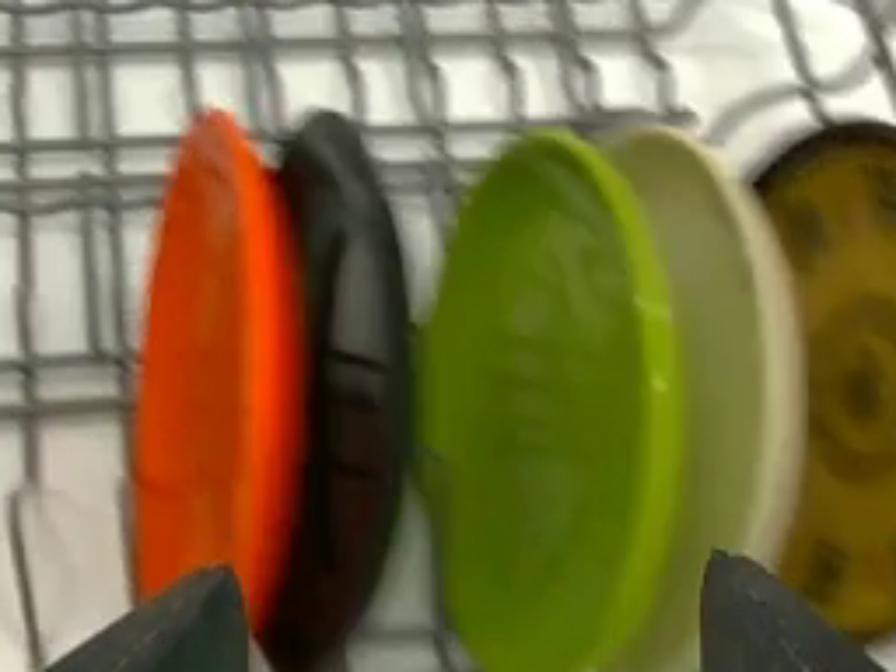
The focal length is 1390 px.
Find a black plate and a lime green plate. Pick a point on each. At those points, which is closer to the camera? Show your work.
Black plate: pixel (348, 232), depth ≈ 29.8 cm
Lime green plate: pixel (551, 355), depth ≈ 35.5 cm
Compare the depths: 29.8 < 35.5
Answer: black plate
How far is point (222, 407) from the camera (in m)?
0.35
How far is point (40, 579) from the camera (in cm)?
39.4
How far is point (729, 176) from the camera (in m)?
0.32
